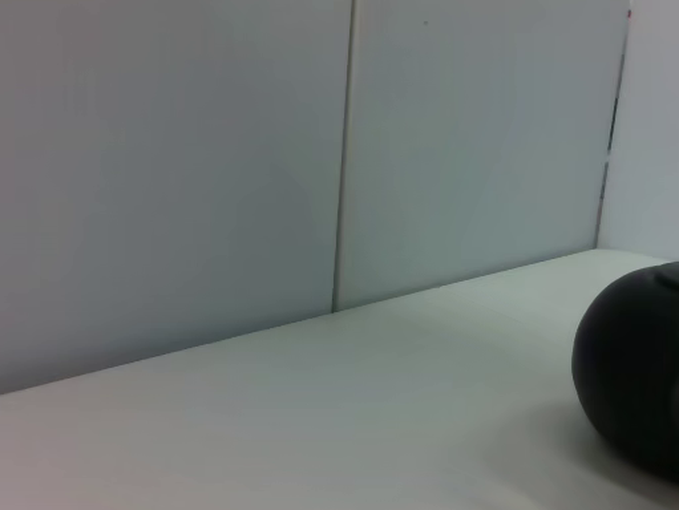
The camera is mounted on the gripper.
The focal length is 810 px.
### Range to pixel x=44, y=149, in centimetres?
About 41.1 centimetres.

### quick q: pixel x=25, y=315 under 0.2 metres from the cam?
no

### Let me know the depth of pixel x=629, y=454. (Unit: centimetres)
Somewhere near 37.1 centimetres.

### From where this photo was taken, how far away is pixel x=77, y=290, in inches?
17.3 inches from the camera.

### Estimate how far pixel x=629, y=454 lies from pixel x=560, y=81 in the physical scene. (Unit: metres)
About 0.460 metres apart.

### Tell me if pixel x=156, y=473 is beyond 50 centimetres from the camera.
no

